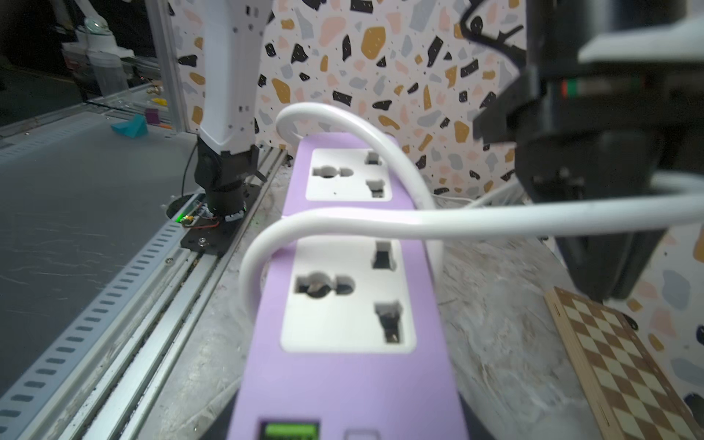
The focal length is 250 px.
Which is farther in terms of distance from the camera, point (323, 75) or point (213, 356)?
point (323, 75)

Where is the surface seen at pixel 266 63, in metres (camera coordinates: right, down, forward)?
(-0.203, -0.364, 0.619)

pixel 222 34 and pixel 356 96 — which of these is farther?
pixel 356 96

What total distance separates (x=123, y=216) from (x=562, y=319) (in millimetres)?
775

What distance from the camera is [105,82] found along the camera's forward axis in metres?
0.702

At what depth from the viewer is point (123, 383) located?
258 millimetres

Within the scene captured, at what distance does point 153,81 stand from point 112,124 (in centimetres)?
42.1

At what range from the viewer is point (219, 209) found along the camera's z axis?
1.440 feet

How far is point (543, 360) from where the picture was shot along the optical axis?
37.9 cm

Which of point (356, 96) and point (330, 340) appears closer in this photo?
point (330, 340)

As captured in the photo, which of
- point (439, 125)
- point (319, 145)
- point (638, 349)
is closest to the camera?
point (319, 145)

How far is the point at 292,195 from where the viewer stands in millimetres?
90

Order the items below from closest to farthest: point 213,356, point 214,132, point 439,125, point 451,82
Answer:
point 213,356
point 214,132
point 451,82
point 439,125

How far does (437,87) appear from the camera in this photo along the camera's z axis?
2.081 feet

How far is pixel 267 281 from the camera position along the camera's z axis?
0.228 feet

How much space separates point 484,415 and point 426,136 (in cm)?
60.0

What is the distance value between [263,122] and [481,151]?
63.5 cm

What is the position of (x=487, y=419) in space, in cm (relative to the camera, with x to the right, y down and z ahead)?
(17.2, 23.0, 30.2)

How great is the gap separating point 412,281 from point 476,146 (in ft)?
2.496

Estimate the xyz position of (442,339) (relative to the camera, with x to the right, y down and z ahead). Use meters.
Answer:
(0.024, 0.028, 0.061)

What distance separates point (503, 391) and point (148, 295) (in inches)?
19.42

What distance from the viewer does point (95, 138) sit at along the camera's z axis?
57.6 centimetres

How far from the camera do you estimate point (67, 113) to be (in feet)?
2.087
